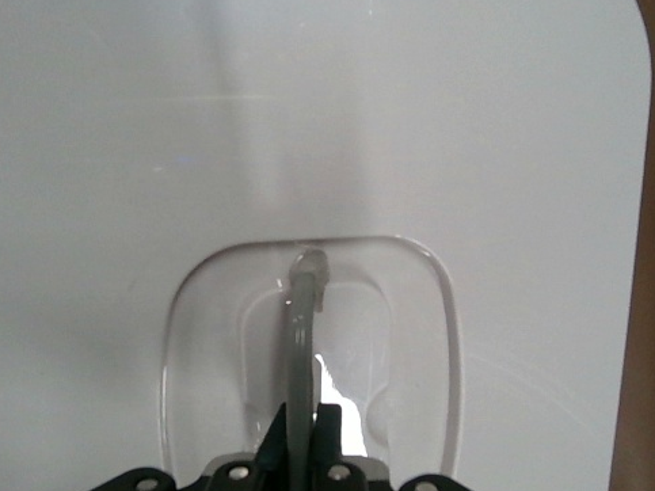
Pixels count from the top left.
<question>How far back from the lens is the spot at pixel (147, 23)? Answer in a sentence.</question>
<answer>From where the picture was taken, the spot at pixel (147, 23) is about 0.133 m away.</answer>
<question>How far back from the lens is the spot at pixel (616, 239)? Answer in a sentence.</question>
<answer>From where the picture was taken, the spot at pixel (616, 239) is about 0.174 m away.</answer>
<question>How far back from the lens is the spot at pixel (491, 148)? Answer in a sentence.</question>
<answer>From where the picture was taken, the spot at pixel (491, 148) is about 0.158 m away.</answer>
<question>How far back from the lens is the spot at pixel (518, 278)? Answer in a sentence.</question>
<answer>From where the picture was taken, the spot at pixel (518, 278) is about 0.169 m away.</answer>
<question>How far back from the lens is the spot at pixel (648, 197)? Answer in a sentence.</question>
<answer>From where the picture was taken, the spot at pixel (648, 197) is about 0.450 m away.</answer>
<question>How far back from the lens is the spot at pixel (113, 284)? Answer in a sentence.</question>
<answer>From where the picture was taken, the spot at pixel (113, 284) is about 0.146 m away.</answer>
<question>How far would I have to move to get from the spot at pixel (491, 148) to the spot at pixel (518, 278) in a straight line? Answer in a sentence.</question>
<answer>The segment joining the spot at pixel (491, 148) and the spot at pixel (518, 278) has a length of 0.043 m.</answer>
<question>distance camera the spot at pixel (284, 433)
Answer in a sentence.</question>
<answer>The spot at pixel (284, 433) lies at roughly 0.140 m from the camera.</answer>
